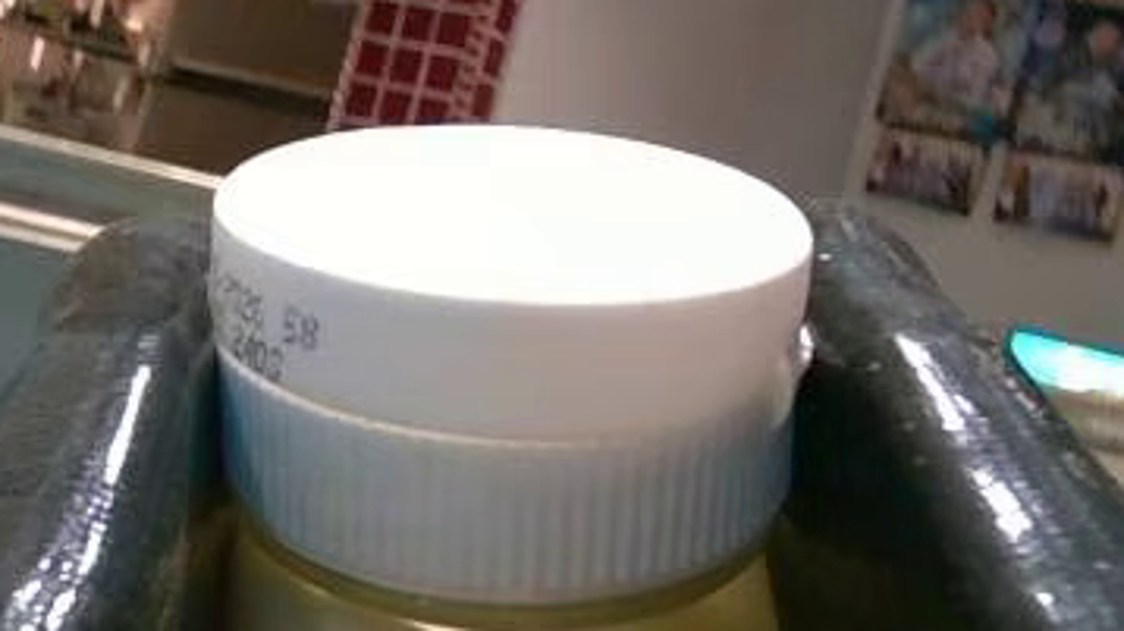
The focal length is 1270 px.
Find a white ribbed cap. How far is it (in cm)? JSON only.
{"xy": [510, 343], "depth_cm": 6.4}
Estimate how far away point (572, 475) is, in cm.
6.6
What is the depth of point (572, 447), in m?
0.065
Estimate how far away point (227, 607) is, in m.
0.076
